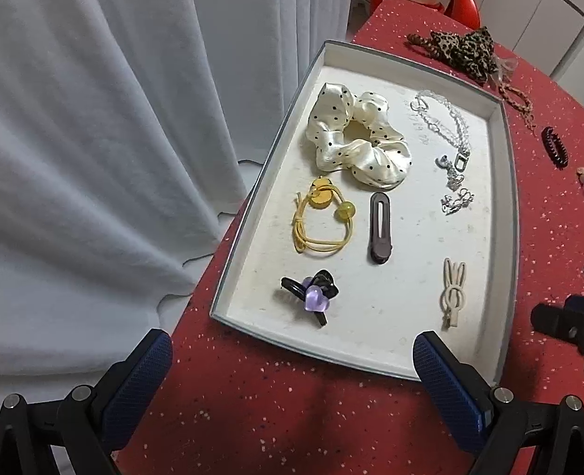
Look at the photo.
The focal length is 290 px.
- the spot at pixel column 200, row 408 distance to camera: 7.1 in.
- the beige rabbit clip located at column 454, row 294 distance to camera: 7.8 in.
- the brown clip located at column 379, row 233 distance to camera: 8.5 in.
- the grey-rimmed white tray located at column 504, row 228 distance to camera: 8.0 in.
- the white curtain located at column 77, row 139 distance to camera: 10.5 in.
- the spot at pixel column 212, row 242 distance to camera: 29.6 in.
